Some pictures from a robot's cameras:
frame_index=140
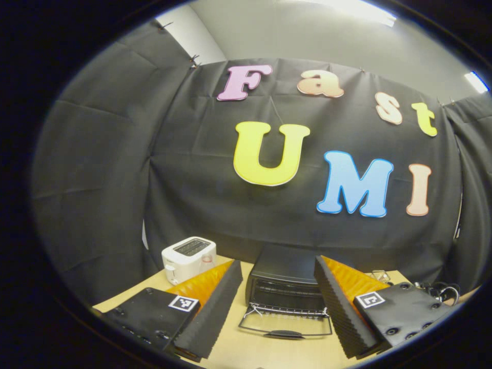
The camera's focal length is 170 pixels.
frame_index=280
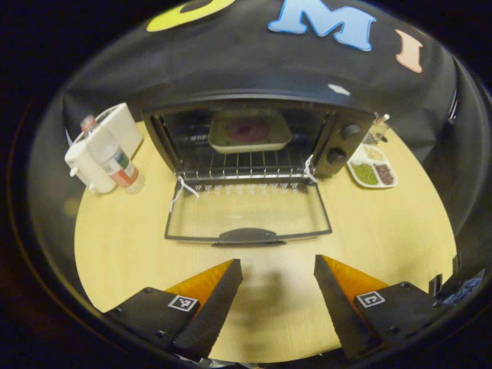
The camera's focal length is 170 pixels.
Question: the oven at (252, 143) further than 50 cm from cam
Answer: Nope

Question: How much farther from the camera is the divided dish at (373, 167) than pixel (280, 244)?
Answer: 7.1 cm

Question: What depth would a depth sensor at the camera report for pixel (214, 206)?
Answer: 29.4 cm

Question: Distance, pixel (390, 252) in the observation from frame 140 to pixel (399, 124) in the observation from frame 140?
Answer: 79.3 cm

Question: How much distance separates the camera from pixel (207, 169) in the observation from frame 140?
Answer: 81.0 cm

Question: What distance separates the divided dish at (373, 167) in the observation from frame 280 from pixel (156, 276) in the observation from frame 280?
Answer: 54.2 cm

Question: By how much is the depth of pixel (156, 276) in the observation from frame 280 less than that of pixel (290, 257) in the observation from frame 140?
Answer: 28.6 cm

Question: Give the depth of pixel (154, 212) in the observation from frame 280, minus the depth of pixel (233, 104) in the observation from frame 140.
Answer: -51.8 cm

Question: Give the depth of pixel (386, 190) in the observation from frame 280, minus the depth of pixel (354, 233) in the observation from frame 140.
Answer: -32.1 cm

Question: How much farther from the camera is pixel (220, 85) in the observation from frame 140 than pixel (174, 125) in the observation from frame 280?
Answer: 61.6 cm

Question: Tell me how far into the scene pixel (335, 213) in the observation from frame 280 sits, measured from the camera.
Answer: 27.2 cm

